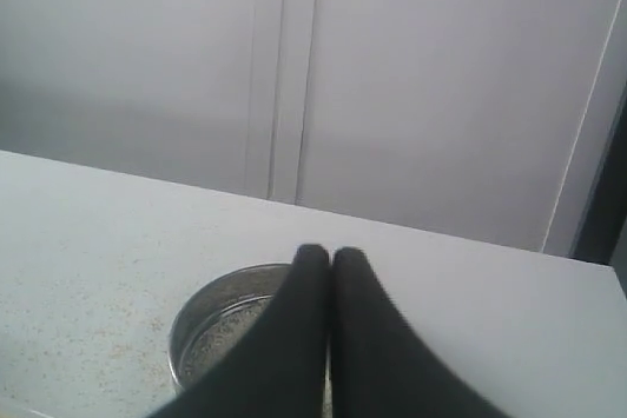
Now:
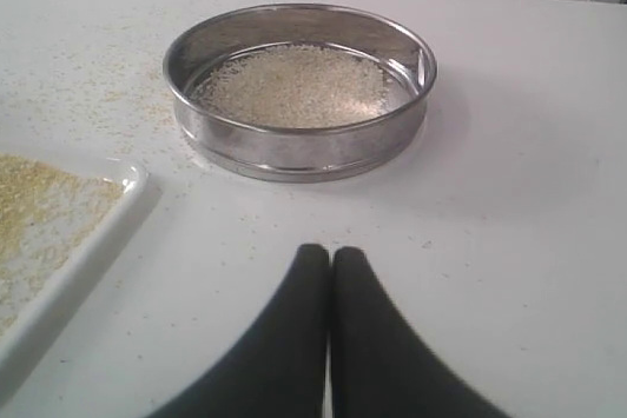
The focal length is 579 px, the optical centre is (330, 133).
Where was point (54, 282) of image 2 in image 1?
out of view
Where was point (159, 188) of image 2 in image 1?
out of view
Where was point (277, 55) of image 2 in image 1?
hidden
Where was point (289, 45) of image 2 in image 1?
hidden
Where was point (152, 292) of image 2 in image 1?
out of view
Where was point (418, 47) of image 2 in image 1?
hidden
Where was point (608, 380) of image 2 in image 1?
out of view
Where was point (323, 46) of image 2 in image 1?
hidden
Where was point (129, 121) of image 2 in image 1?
[131, 385]
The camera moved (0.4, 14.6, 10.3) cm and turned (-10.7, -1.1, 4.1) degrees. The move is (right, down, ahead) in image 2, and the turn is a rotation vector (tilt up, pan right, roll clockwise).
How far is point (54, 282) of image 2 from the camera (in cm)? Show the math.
In image 1: out of view, so can't triangulate
Estimated depth ≈ 31.9 cm
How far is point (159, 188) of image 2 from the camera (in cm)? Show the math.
In image 1: out of view, so can't triangulate
Estimated depth ≈ 39.2 cm
